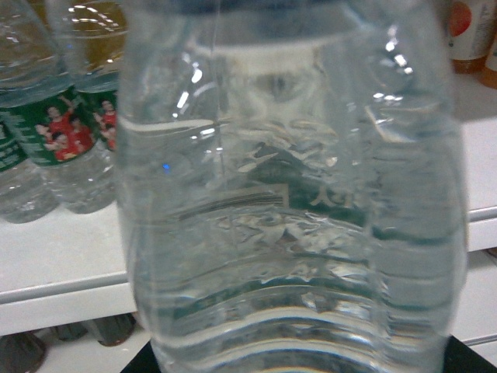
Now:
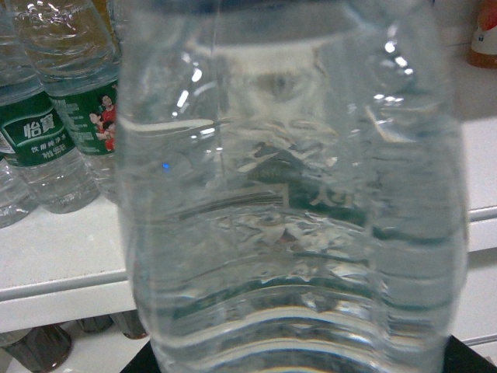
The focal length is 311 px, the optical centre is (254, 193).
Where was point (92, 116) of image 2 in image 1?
[38, 127]
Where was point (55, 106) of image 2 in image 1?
[2, 117]
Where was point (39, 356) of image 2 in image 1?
[10, 365]
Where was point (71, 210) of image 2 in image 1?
[29, 220]
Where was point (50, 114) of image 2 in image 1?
[1, 125]
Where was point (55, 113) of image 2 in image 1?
[4, 124]
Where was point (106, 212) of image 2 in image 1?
[65, 222]
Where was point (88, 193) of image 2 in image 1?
[46, 202]
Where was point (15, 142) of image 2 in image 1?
out of view
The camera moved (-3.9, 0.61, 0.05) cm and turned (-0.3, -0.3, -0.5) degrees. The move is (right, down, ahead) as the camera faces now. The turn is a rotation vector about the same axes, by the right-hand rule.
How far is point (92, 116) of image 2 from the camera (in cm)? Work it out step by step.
In image 1: (38, 127)
Lens distortion: small
With the camera's turn undone = (38, 127) rotated by (0.3, 0.3, 0.5) degrees = (41, 124)
Shift in x = 41 − 92 = -51 px
Pixels from centre = 41 − 254 = -213 px
Depth = (focal length × move right − pixels from centre × move ahead) ÷ shift = (311 × (-3.9) − (-213) × 0.05) ÷ (-51) = (-1212.9 − (-10.65)) ÷ (-51) = -1202.25 ÷ (-51) = 23.6 cm
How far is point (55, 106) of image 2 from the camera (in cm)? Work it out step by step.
In image 1: (2, 117)
Lens distortion: small
With the camera's turn undone = (2, 117) rotated by (0.3, 0.3, 0.5) degrees = (5, 113)
Shift in x = 5 − 55 = -50 px
Pixels from centre = 5 − 254 = -249 px
Depth = (focal length × move right − pixels from centre × move ahead) ÷ shift = (311 × (-3.9) − (-249) × 0.05) ÷ (-50) = (-1212.9 − (-12.45)) ÷ (-50) = -1200.45 ÷ (-50) = 24.0 cm
